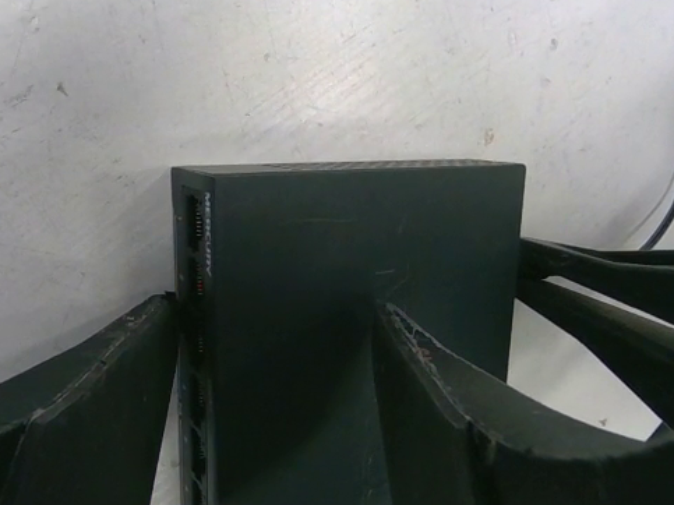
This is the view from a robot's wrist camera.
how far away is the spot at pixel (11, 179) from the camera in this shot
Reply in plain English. The camera's distance to the spot at pixel (11, 179) comes out to 124 millimetres.
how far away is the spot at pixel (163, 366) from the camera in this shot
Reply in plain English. The camera's distance to the spot at pixel (163, 366) comes out to 132 millimetres.
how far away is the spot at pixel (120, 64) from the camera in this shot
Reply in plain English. The camera's distance to the spot at pixel (120, 64) comes out to 132 millimetres.
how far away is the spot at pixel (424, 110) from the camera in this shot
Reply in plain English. The camera's distance to the spot at pixel (424, 110) comes out to 186 millimetres.
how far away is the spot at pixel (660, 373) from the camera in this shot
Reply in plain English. The camera's distance to the spot at pixel (660, 373) comes out to 165 millimetres.
